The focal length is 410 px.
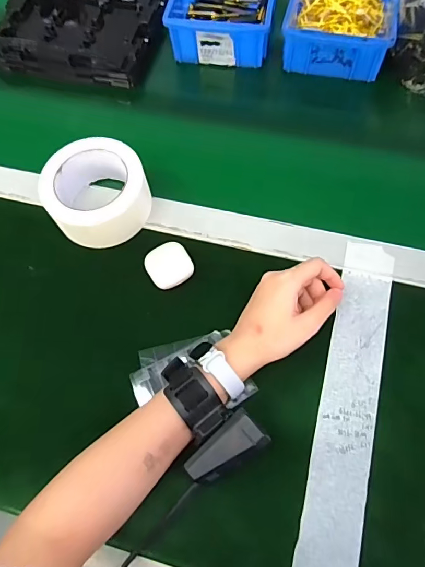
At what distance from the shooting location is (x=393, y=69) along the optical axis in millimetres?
534

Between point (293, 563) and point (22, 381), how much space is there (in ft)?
1.020

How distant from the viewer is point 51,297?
452 millimetres

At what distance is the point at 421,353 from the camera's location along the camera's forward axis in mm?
400

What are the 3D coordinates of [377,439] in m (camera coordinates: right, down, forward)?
(0.152, 0.144, 0.375)

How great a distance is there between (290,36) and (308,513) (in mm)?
534

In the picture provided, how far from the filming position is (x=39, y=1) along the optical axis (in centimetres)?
61.0

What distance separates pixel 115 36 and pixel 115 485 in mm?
569

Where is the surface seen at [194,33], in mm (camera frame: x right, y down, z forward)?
(-24, -328, 535)

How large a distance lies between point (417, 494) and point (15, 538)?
32.9 centimetres

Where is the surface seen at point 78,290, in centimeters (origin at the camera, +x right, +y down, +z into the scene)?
(-15.2, 0.8, 46.1)

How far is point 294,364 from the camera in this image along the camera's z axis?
40.2cm

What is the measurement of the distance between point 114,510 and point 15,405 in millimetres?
168

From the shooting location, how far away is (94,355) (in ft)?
1.516

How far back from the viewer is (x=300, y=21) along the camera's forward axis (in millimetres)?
586

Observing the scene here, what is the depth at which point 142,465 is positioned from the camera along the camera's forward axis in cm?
33.1

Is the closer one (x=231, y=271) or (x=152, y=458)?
(x=152, y=458)

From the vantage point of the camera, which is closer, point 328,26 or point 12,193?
point 12,193

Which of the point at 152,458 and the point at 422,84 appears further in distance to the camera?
the point at 422,84

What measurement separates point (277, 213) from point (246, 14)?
0.395m

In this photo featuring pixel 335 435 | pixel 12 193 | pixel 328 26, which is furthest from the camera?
pixel 328 26

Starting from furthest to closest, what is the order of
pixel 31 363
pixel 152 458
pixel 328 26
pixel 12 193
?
pixel 328 26 → pixel 12 193 → pixel 31 363 → pixel 152 458

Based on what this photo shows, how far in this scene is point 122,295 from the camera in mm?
474
